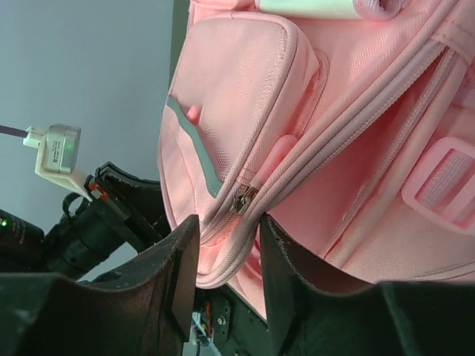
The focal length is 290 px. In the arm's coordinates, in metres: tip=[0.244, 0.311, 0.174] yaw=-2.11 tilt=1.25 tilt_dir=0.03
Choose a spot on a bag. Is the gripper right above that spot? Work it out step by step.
Bag: pixel (332, 126)
Spot straight below the gripper: (230, 219)
Gap right in the image ≈ 0.048 m
Gap up in the image ≈ 0.042 m
Image right, in the arm's axes = (cos(yaw), sin(yaw)) = (cos(-2.11), sin(-2.11)) = (-0.513, -0.858)
Image up, in the arm's axes = (-sin(yaw), cos(yaw)) = (0.858, -0.513)
Move = gap right · image right + gap up · image up = 0.048 · (-0.513, -0.858) + 0.042 · (0.858, -0.513) = (0.011, -0.063) m
New position = tip + move = (0.244, 0.311) + (0.011, -0.063) = (0.255, 0.248) m
Length of the move = √(0.011² + (-0.063)²) = 0.064 m
Lined up (within 0.02 m)? 0.064 ≥ 0.02, so no
